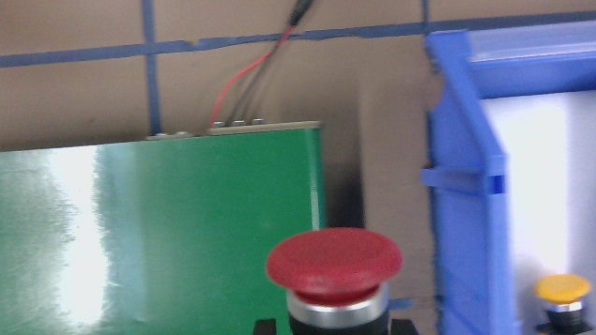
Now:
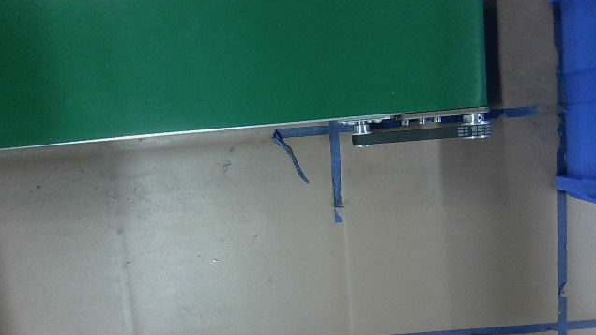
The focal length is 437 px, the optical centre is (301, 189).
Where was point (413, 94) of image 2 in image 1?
[238, 317]
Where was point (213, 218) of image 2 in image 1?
out of view
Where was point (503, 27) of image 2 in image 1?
[370, 209]
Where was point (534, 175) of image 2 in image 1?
out of view
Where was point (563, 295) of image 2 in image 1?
out of view
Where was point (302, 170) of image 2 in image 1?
out of view
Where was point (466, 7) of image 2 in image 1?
[302, 216]
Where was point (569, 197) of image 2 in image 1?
out of view
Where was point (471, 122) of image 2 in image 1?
out of view
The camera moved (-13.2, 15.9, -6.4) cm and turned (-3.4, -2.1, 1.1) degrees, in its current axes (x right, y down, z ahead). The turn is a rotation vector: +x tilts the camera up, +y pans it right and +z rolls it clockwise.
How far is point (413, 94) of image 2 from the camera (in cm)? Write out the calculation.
Match in image 1: (238, 317)
Lens distortion: small
Without the rotation = (238, 317) rotated by (3.4, 2.1, -1.1) degrees = (257, 290)
Disparity in y = 290 - 94 = 196 px
Pixels from centre = 290 - 189 = 101 px
Depth = (focal length * move down - pixels from centre * move ahead) / disparity = (437 * 15.9 - 101 * (-6.4)) / 196 = (6948.3 - (-646.4)) / 196 = 7594.7 / 196 = 38.7 cm
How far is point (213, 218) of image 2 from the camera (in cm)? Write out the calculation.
Match in image 1: out of view, so can't triangulate
Depth: about 48.0 cm
